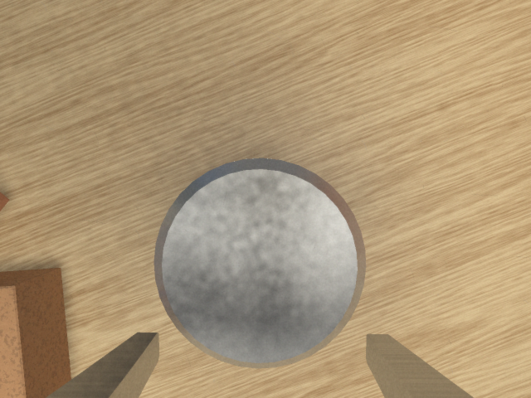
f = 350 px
* **left-right and up-down from the gripper's centerline to the can (inches):** left by 0; up by 1
* **offset from gripper axis to point (299, 73) (inches):** right by 1; up by 5
* **vertical aim offset for point (339, 123), gripper frame (inches):** up by 4
* **point (494, 355) relative to gripper (inches):** right by 6; down by 2; forward by 4
* **forward end effector travel left to the box near (32, 333) (inches):** 3
* **the box near (32, 333) side relative to gripper (left/right):** left
* **gripper lateral delta to point (339, 123) (inches):** right by 2
